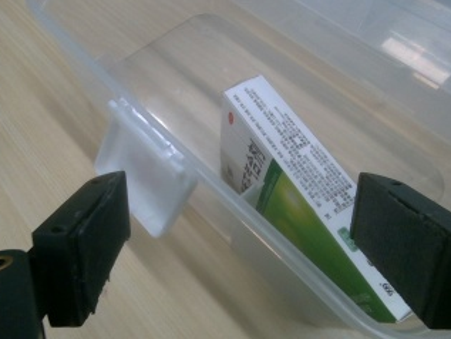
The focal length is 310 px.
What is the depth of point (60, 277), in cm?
6.6
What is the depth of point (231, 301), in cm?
21.8
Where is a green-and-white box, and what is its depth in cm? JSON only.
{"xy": [295, 204], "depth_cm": 15.9}
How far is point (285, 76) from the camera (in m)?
0.31
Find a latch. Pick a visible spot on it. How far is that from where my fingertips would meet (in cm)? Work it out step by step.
Where the fingertips would meet: pixel (235, 185), depth ≈ 11.2 cm
Latch: pixel (148, 174), depth ≈ 18.1 cm
Ahead = object depth - fingertip depth = 18.1 - 11.2 = 6.9 cm
Right of the fingertips ≈ -4.6 cm
Down from the fingertips ≈ -0.3 cm
Total distance = √(ahead² + right² + down²) = √(6.9² + (-4.6)² + (-0.3)²) = 8.3 cm
